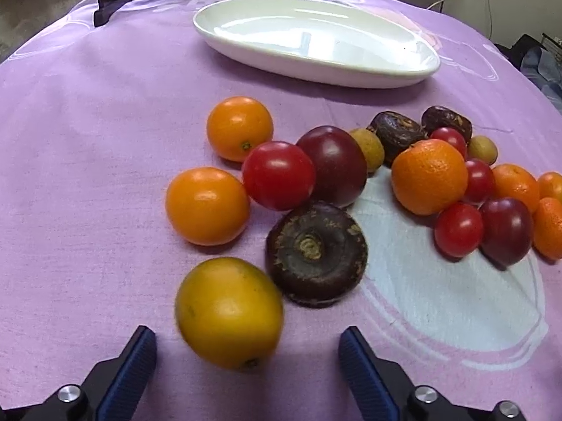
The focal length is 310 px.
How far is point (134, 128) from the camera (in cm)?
18.9
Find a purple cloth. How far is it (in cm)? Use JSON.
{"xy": [26, 245], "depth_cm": 14.1}
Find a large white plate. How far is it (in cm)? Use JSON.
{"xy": [292, 36], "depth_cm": 27.8}
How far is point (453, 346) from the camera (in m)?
0.118
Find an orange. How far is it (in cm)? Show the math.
Position in the image: (207, 201)
Edges: (165, 206), (249, 206)
Size in pixels = 249 - 165 = 84 px
Real size ≈ 3.6 cm
Depth = focal length × real size / size in pixels = 310 × 3.6 / 84 = 13.3 cm
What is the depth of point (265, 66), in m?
0.207
